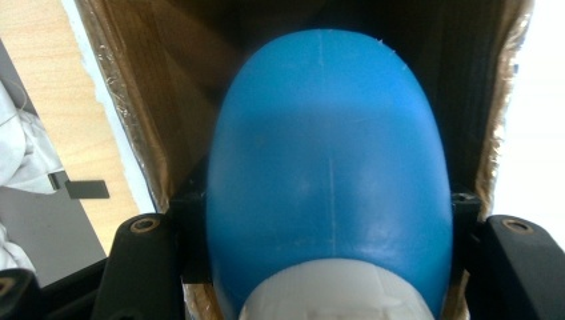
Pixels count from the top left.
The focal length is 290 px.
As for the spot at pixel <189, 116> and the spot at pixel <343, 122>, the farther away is the spot at pixel <189, 116>.
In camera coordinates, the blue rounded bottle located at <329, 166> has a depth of 6 centimetres.
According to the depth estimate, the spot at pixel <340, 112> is 6 centimetres from the camera.
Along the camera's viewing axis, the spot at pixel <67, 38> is 24 centimetres out.
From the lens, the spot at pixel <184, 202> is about 7 centimetres away.
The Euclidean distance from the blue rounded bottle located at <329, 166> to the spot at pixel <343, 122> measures 1 centimetre.
